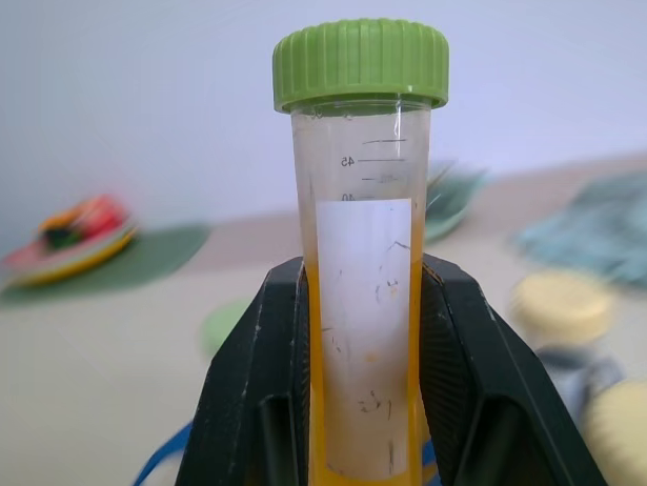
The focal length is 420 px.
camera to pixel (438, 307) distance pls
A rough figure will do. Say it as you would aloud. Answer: seventy-eight millimetres
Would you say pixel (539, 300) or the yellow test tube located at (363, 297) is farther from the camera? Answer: pixel (539, 300)
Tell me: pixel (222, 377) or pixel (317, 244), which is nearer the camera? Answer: pixel (222, 377)
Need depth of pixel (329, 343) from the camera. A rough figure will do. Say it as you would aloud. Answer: eighty-four millimetres
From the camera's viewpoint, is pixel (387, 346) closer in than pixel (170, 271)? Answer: yes
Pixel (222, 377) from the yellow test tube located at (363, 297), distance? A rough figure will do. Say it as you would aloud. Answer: thirty millimetres
